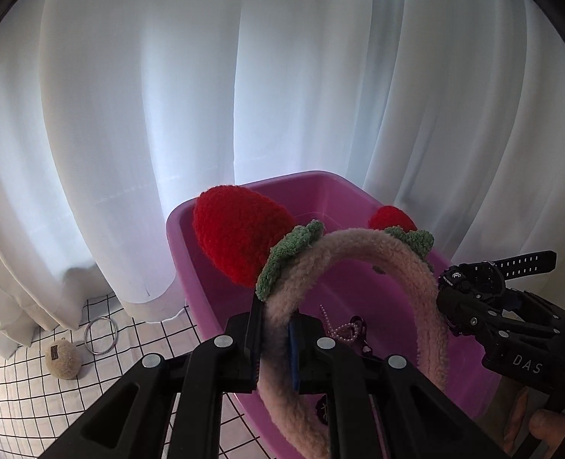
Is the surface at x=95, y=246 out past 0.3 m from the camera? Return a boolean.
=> False
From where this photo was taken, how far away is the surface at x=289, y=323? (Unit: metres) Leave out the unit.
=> 0.095
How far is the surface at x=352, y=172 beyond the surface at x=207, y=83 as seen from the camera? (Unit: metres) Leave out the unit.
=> 0.241
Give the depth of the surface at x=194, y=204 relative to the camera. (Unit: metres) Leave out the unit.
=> 0.250
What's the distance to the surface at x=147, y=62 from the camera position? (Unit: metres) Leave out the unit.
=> 0.179
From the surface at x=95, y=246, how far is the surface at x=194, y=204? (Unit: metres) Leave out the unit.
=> 0.128
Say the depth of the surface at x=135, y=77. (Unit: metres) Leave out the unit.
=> 0.154
